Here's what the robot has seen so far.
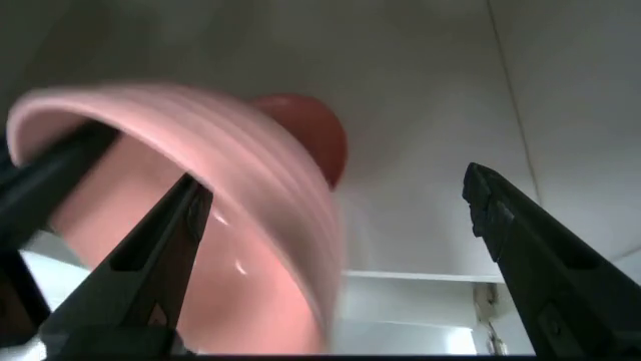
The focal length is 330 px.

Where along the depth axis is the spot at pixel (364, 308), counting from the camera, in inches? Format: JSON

{"result_in": 20.1}

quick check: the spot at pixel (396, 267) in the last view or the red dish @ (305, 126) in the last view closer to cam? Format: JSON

{"result": "spot at pixel (396, 267) in the last view"}

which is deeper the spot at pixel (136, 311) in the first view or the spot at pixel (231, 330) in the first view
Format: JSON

{"result": "spot at pixel (231, 330) in the first view"}

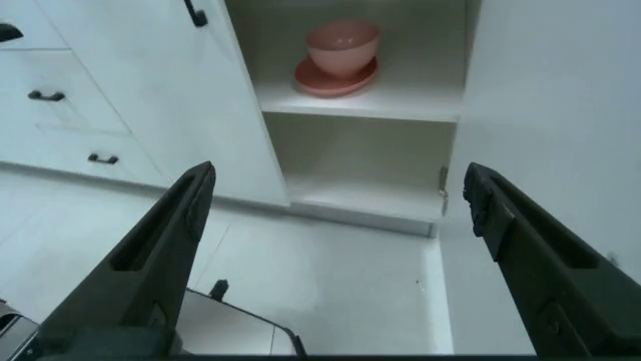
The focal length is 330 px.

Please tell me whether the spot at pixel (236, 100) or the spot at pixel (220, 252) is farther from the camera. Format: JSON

{"result": "spot at pixel (220, 252)"}

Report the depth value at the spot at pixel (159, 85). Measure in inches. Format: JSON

{"result_in": 25.7}

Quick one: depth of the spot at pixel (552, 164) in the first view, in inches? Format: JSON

{"result_in": 9.6}

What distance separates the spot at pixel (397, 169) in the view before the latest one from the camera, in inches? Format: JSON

{"result_in": 11.4}

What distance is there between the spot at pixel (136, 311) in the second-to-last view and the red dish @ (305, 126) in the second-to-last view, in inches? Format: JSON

{"result_in": 10.6}

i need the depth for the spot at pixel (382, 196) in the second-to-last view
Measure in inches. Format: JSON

{"result_in": 11.1}

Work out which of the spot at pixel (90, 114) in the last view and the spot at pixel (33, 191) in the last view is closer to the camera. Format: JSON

{"result": "spot at pixel (90, 114) in the last view"}

